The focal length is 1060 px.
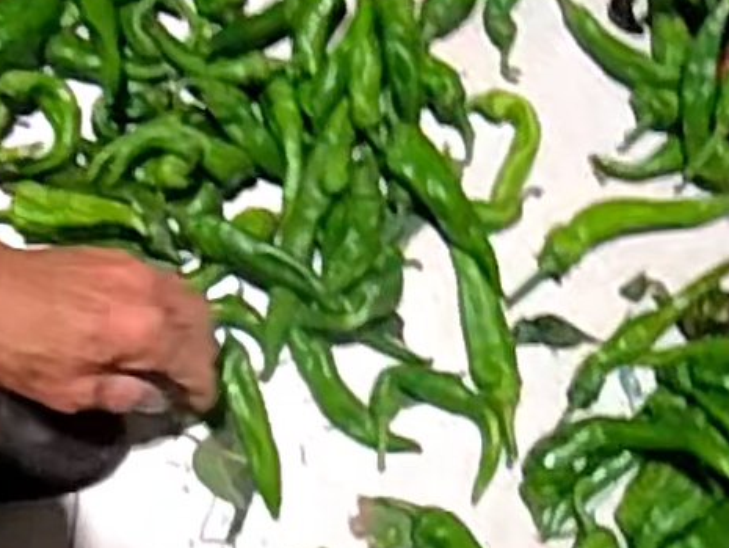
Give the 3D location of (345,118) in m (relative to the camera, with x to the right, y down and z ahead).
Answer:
(-0.011, -0.091, 0.613)

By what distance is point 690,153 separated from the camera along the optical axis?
61.9 cm

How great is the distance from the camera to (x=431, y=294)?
61.9cm

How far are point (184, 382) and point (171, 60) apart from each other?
20.5 centimetres

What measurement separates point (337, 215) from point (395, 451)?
0.449 feet

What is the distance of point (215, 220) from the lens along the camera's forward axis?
57.8 cm

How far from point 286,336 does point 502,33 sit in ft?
0.761

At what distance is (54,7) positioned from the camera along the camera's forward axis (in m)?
0.610

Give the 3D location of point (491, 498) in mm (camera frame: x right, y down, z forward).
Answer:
(71, 126, 610)

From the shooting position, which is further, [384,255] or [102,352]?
[384,255]

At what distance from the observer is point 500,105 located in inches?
24.74

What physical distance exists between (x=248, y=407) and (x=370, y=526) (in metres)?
0.095

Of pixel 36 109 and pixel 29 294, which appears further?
pixel 36 109

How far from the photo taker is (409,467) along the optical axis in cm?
60.7

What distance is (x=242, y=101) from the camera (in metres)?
0.589

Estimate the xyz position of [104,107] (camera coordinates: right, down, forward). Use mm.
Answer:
(-153, -97, 607)

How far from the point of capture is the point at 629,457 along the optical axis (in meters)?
0.597

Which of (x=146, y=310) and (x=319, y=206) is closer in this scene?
(x=146, y=310)

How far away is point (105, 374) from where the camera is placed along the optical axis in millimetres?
475

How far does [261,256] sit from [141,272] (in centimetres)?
10.6

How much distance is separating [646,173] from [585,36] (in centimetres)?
9.3
